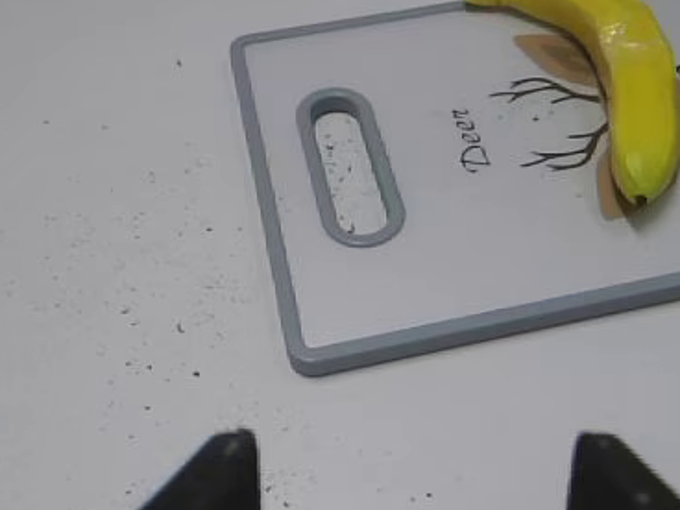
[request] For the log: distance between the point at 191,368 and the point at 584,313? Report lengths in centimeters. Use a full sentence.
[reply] The segment joining the point at 191,368 and the point at 584,313 has a length of 17.3 cm.
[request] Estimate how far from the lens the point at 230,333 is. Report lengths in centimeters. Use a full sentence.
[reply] The point at 230,333 appears at a camera distance of 40.7 cm.
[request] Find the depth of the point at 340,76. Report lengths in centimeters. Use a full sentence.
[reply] The distance from the camera to the point at 340,76 is 50.2 cm.
